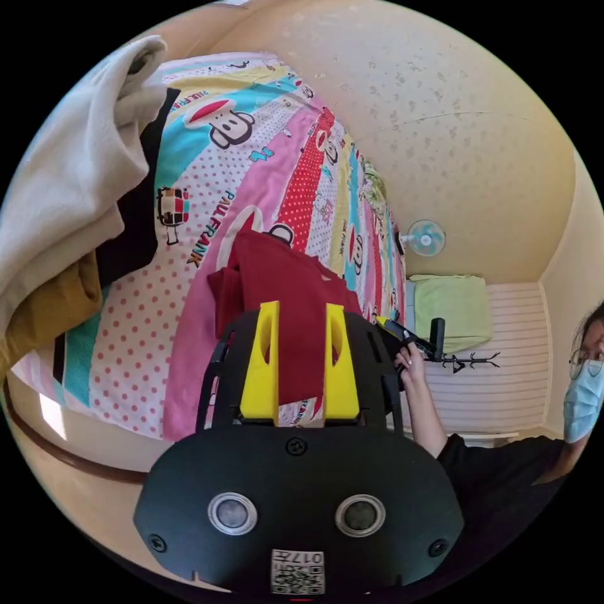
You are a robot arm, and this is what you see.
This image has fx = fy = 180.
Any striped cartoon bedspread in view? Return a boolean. true
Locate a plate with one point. not in the image
